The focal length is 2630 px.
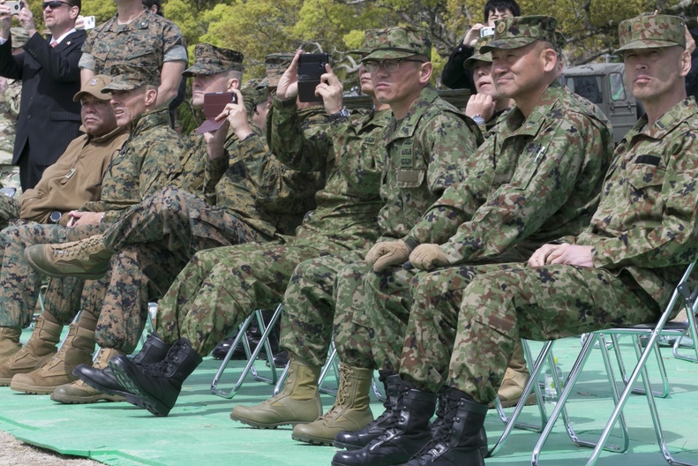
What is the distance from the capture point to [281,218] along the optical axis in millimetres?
13318

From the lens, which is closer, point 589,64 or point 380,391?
point 380,391

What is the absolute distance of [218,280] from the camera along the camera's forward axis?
1180 centimetres

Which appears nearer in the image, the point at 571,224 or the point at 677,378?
the point at 571,224

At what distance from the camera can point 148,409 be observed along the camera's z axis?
12205 mm

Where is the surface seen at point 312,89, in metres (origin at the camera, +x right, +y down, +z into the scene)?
(-0.16, -0.65, 11.94)

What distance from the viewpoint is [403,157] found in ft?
36.0

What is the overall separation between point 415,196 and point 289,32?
57.4 m

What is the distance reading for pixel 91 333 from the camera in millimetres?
13857

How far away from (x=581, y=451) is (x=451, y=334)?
144cm

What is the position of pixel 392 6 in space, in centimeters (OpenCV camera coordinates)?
(107, -560, 6506)

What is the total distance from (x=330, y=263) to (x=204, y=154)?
281 centimetres

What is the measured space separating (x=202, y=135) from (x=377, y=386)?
160cm

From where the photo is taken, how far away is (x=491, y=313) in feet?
28.3

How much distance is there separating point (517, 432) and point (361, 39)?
177 feet

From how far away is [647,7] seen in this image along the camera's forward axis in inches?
2252

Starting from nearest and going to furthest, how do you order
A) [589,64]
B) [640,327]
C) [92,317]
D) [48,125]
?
[640,327] < [92,317] < [48,125] < [589,64]

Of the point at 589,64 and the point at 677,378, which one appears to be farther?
the point at 589,64

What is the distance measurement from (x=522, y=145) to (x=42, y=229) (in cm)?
521

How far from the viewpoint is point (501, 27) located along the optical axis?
32.9 ft

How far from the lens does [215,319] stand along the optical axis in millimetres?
11652

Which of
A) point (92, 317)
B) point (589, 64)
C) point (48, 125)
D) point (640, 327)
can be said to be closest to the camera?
point (640, 327)

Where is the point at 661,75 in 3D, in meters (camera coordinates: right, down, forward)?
(1.13, -0.57, 9.54)
